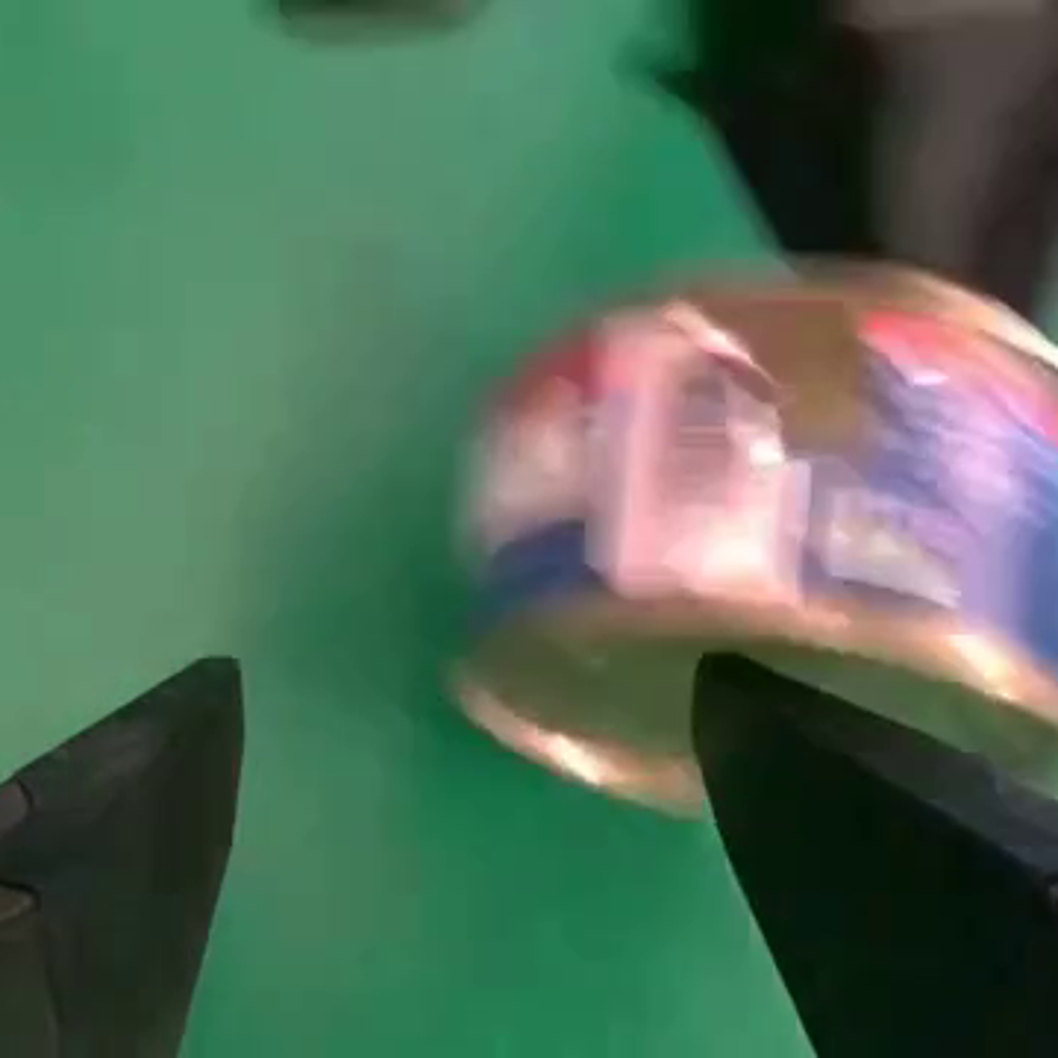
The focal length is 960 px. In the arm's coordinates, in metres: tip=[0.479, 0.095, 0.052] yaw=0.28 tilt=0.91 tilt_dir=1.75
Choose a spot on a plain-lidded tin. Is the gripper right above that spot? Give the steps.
Plain-lidded tin: at (794, 474)
Where the gripper would land: (407, 817)
Gap right in the picture ≈ 0.030 m
Gap up in the picture ≈ 0.016 m
Picture right, in the arm's axes = (cos(yaw), sin(yaw)) = (cos(0.28), sin(0.28)) = (0.961, 0.276)
Picture up, in the arm's axes = (-sin(yaw), cos(yaw)) = (-0.276, 0.961)
Move = gap right · picture right + gap up · picture up = 0.030 · (0.961, 0.276) + 0.016 · (-0.276, 0.961) = (0.024, 0.024) m
New position = tip + move = (0.479, 0.095) + (0.024, 0.024) = (0.503, 0.119) m
Length of the move = √(0.024² + 0.024²) = 0.034 m
Lined up (within 0.02 m)? 0.034 ≥ 0.02, so no
